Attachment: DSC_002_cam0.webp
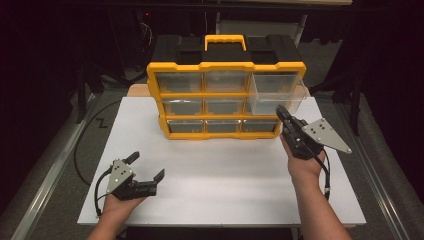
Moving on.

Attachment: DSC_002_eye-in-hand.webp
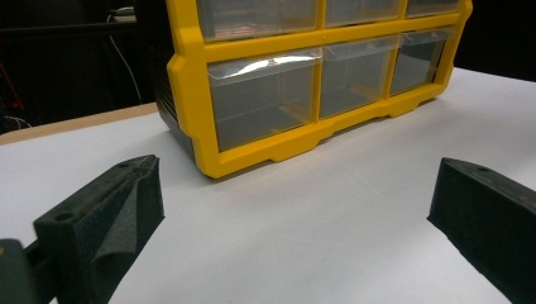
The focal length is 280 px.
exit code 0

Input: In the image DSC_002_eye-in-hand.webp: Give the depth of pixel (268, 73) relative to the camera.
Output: The depth is 0.234 meters.
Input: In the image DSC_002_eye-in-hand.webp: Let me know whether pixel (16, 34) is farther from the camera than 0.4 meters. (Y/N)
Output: Y
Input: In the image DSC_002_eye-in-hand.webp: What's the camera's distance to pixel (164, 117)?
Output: The depth is 0.309 meters.
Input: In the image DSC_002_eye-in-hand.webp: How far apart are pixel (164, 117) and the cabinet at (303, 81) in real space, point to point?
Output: Approximately 0.159 meters.
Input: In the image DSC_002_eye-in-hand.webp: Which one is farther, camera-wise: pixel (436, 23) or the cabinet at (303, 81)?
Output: Pixel (436, 23) is further.
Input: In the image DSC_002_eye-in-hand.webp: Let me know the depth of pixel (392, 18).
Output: Somewhere near 0.300 meters.
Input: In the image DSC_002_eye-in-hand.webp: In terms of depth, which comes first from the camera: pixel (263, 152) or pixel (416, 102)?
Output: Looks like pixel (263, 152).
